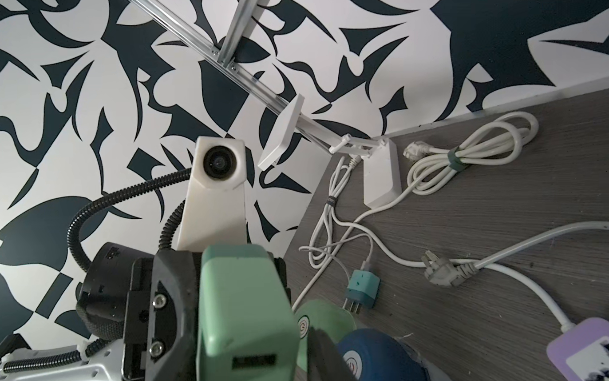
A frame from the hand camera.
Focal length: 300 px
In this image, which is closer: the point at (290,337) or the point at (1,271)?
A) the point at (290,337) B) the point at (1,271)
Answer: A) the point at (290,337)
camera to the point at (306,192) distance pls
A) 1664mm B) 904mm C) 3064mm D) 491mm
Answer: B) 904mm
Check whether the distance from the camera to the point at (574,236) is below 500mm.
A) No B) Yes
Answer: B) Yes
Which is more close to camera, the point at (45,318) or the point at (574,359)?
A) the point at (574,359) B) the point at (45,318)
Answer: A) the point at (574,359)
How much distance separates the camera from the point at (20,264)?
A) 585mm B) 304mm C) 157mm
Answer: A) 585mm
